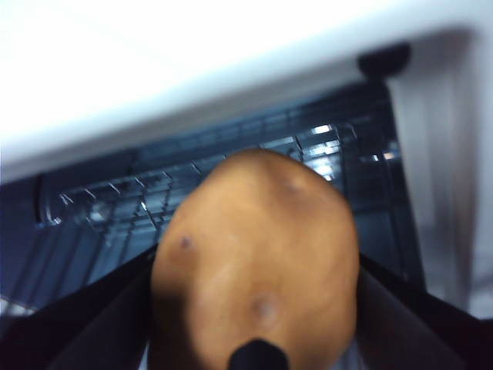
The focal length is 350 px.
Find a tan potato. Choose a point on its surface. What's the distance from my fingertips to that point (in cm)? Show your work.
Where the fingertips would meet: pixel (252, 250), depth ≈ 13.4 cm
Tan potato: pixel (256, 262), depth ≈ 8.3 cm
Forward = object depth - fingertip depth = 8.3 - 13.4 = -5.1 cm
Right of the fingertips ≈ 0.1 cm
Down from the fingertips ≈ -0.7 cm
Straight-line distance = sqrt(forward^2 + right^2 + down^2) = sqrt((-5.1)^2 + 0.1^2 + (-0.7)^2) = 5.1 cm
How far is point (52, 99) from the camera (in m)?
0.09
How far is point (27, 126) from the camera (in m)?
0.09
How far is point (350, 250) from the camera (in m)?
0.10
